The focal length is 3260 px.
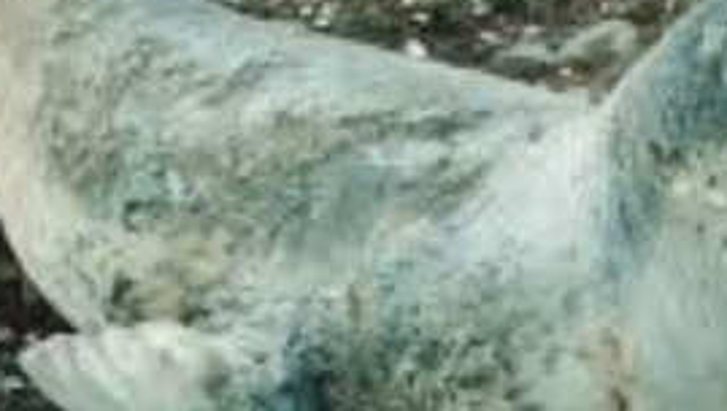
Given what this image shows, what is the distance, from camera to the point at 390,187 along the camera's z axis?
4473 mm

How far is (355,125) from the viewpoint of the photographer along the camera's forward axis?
465 centimetres

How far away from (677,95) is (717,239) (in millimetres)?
183

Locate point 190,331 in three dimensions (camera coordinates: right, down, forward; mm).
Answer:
(-242, 176, 4584)

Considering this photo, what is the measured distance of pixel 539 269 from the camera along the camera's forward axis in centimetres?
414

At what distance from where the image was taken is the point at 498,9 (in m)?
6.03

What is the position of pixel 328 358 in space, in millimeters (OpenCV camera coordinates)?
(-47, 203, 4340)

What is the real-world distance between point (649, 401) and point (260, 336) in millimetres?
682

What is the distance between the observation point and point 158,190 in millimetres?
4805

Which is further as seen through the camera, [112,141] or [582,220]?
[112,141]

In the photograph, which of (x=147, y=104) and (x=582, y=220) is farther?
(x=147, y=104)

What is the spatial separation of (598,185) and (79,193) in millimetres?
1097

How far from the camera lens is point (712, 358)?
3947 mm

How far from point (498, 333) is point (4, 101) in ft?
4.62

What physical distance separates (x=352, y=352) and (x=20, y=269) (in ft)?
3.25

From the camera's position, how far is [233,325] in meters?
4.53

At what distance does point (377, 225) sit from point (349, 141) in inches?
8.8

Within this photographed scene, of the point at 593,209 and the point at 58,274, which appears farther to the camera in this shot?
the point at 58,274

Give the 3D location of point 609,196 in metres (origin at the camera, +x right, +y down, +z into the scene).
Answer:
(0.31, -0.01, 4.08)

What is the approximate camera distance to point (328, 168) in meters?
4.58

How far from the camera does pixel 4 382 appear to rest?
4.84 meters
